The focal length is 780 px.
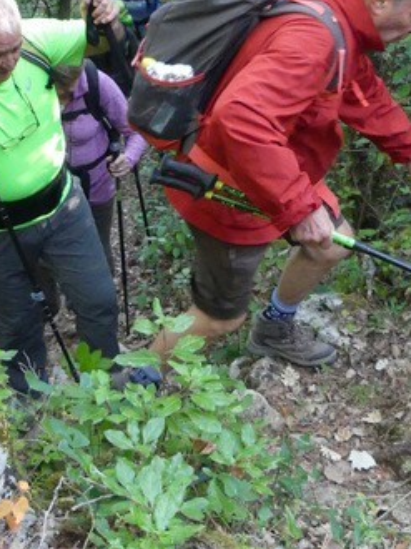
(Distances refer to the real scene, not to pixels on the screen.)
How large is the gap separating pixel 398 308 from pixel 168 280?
1.96 m

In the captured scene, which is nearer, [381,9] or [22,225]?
[381,9]

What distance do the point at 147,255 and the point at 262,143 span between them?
134 inches

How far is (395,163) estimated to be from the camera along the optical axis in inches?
185

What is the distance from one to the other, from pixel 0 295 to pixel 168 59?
1654 millimetres

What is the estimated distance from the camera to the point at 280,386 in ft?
14.9

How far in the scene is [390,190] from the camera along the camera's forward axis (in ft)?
16.7

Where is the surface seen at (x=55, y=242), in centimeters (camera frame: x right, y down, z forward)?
(-79, -18, 412)

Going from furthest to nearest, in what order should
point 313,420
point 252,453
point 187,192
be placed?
point 313,420 > point 187,192 > point 252,453

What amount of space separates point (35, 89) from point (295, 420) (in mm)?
2197

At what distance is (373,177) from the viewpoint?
5046 millimetres

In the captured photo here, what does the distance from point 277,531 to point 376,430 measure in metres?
1.14

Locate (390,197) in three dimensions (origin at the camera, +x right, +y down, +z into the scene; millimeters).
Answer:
(1190, -511, 5094)

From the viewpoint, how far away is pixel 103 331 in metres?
4.42

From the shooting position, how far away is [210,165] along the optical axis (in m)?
3.61

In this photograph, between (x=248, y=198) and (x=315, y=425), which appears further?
(x=315, y=425)

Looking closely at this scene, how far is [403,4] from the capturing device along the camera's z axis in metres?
3.27

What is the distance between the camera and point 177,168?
11.8ft

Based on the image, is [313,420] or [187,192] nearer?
[187,192]

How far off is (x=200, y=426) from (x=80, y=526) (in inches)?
21.0

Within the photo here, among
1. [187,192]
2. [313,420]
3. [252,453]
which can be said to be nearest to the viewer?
[252,453]

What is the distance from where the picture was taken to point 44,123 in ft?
12.6

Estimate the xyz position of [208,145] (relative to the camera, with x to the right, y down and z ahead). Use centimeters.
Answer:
(1, -59, 354)
